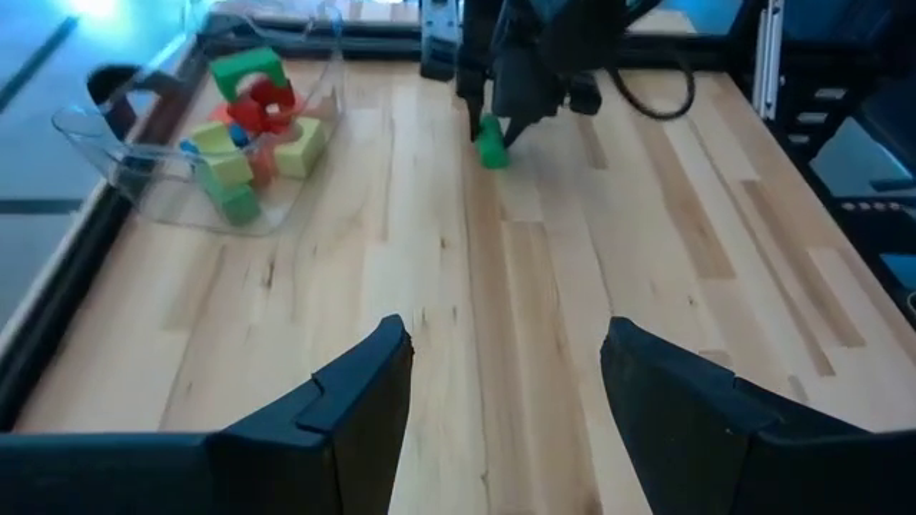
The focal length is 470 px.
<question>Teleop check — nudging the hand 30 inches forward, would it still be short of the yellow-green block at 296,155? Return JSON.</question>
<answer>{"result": false}</answer>
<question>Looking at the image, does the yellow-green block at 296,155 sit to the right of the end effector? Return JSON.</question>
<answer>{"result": false}</answer>
